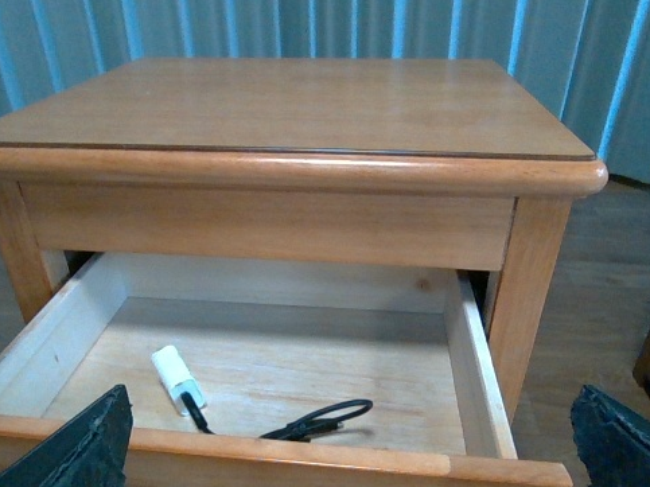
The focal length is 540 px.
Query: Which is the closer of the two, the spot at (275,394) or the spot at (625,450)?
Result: spot at (625,450)
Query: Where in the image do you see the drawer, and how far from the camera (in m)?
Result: (269,480), 0.262 metres
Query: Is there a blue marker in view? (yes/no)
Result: No
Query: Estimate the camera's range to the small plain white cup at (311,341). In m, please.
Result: Small plain white cup not visible
